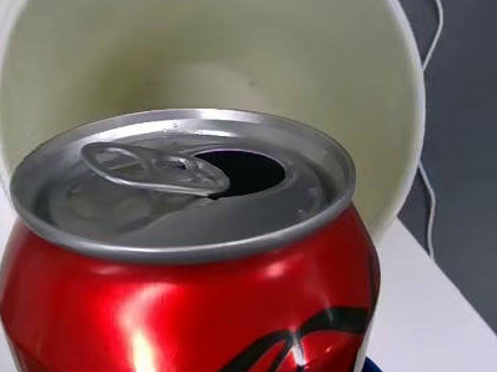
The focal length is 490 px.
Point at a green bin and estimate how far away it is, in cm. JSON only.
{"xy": [216, 14], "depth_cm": 34.2}
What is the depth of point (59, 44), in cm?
27.5
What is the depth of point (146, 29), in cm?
34.7
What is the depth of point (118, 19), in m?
0.311
